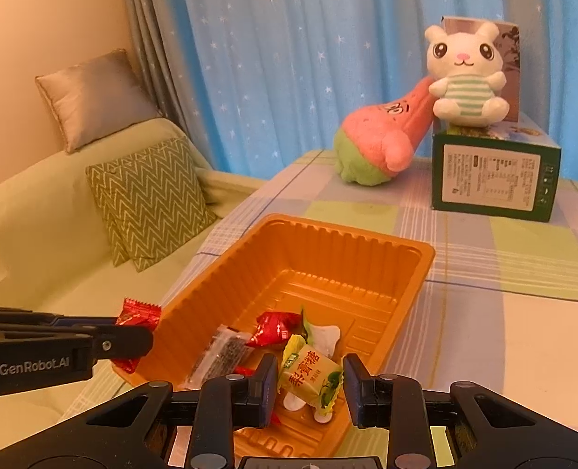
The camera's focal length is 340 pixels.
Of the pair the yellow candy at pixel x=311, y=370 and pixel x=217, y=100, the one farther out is pixel x=217, y=100.
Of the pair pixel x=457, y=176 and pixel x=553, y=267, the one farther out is pixel x=457, y=176.
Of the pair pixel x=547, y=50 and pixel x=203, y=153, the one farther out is pixel x=203, y=153.
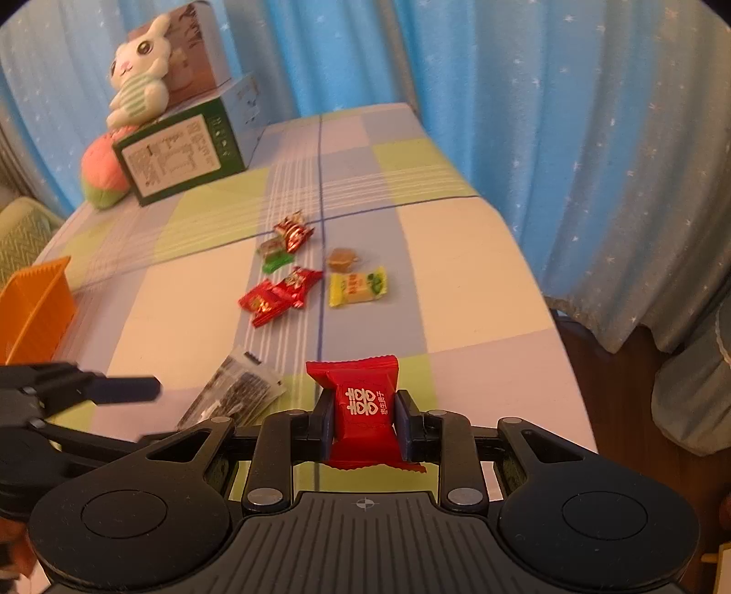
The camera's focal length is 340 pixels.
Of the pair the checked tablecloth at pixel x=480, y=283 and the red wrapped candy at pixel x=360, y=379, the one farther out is the checked tablecloth.
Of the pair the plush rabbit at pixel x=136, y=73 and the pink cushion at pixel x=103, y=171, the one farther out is the pink cushion.
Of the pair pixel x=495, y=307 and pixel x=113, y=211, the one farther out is pixel x=113, y=211.
